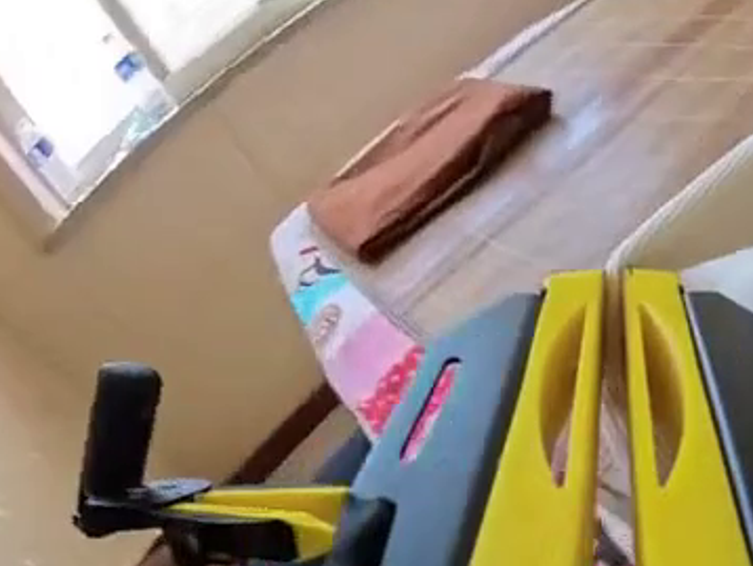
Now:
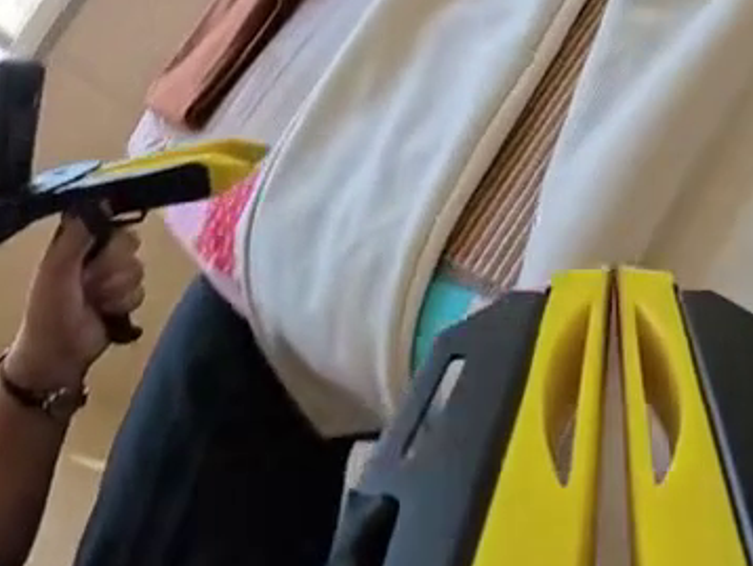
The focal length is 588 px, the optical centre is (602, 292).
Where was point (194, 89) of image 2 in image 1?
[370, 224]
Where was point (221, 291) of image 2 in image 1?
hidden
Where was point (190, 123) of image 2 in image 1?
[361, 256]
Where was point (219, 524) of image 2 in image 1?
out of view
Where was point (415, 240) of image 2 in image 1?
hidden
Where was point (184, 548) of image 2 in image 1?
out of view
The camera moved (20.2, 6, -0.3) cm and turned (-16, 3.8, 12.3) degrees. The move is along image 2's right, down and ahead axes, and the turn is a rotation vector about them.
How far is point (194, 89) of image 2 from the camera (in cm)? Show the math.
Same point in image 1: (370, 224)
Lens distortion: too large to triangulate
Depth ≈ 74.3 cm
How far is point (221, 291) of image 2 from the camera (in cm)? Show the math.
Same point in image 1: hidden, so can't triangulate
Depth ≈ 50.5 cm
